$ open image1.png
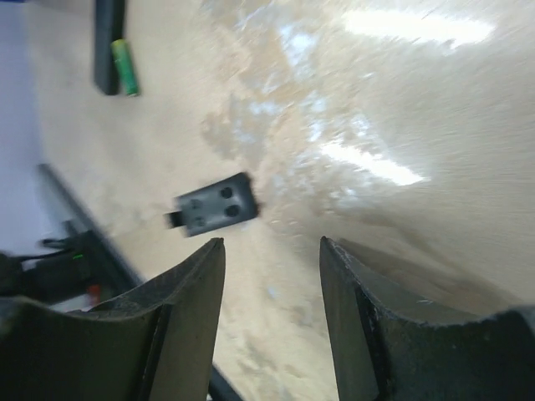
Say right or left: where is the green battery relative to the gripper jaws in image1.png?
left
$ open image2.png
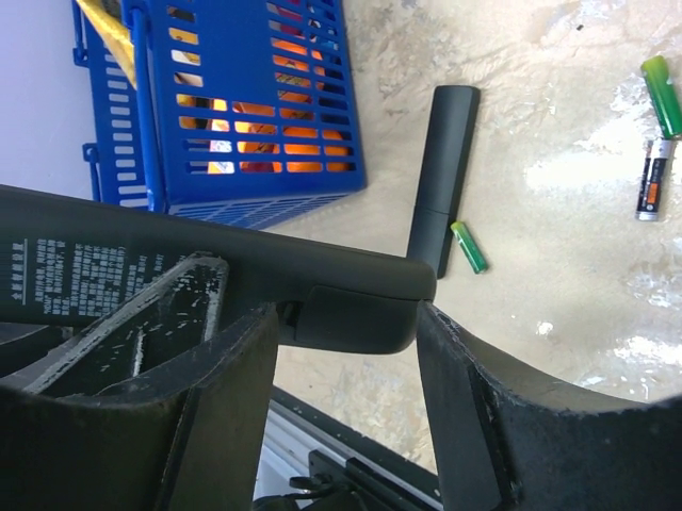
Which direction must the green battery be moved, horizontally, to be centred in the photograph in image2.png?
left
